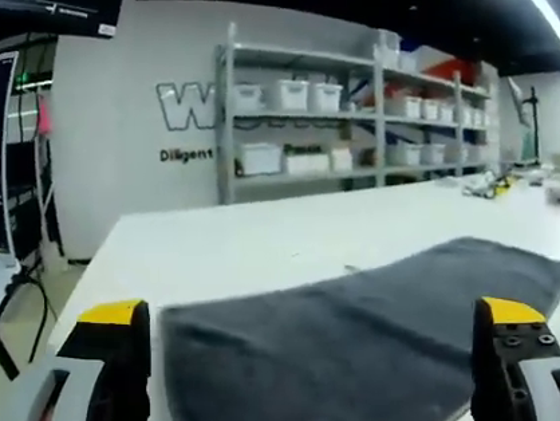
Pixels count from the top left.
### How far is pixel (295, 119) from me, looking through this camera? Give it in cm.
Its depth is about 299.0 centimeters.

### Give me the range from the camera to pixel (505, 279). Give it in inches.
15.1 inches from the camera.

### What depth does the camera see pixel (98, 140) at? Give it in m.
I'd estimate 2.176 meters.

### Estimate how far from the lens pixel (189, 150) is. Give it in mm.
Maybe 2631 millimeters.

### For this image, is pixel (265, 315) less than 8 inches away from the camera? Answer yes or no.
no

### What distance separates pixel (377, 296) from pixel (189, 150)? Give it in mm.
2540 millimeters

